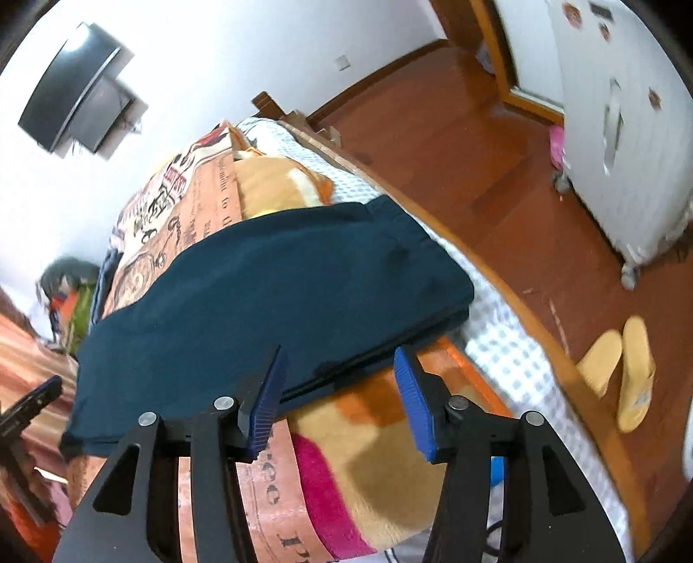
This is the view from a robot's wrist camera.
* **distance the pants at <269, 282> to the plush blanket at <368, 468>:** 14.1 cm
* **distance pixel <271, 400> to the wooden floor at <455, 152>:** 102.5 cm
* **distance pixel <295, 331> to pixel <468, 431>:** 12.8 cm
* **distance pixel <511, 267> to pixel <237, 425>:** 71.3 cm
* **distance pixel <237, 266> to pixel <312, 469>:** 15.5 cm
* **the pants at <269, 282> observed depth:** 19.1 cm
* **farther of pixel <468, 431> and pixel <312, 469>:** pixel <312, 469>
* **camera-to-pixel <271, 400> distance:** 8.8 cm
